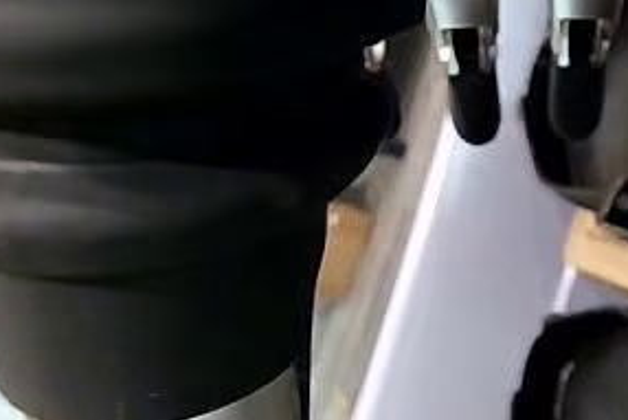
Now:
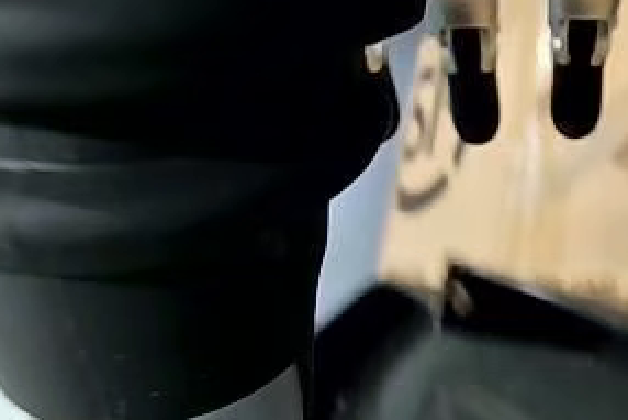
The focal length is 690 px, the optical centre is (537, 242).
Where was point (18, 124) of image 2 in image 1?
on the gripper
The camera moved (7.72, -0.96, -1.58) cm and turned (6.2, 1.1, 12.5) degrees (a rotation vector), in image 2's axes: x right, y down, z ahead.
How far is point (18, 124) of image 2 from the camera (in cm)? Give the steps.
Same point in image 1: it moves with the camera, so can't triangulate
Estimated depth ≈ 5.0 cm
